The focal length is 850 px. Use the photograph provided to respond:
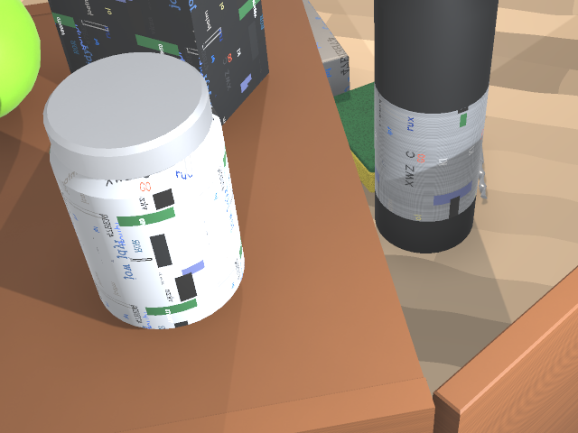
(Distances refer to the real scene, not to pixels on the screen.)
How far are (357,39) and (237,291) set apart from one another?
0.647 meters

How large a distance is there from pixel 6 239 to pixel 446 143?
1.166 ft

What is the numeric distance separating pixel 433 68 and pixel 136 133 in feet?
1.136

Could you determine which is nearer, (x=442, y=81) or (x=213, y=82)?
(x=213, y=82)

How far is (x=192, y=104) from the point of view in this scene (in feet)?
1.009

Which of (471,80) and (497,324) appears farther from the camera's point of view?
(497,324)

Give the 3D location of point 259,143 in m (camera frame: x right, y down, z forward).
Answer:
(-0.015, -0.038, 0.448)

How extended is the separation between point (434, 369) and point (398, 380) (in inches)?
12.82

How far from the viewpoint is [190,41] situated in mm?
414

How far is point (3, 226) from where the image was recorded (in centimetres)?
41.9

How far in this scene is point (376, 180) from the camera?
0.725 metres

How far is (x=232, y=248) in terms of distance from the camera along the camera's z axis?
1.170ft

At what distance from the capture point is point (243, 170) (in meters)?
0.434

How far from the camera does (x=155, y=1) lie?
1.334 ft

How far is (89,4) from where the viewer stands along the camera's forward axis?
1.415 feet

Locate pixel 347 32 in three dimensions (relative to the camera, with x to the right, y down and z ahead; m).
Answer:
(0.067, -0.214, 0.983)

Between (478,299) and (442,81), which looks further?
(478,299)

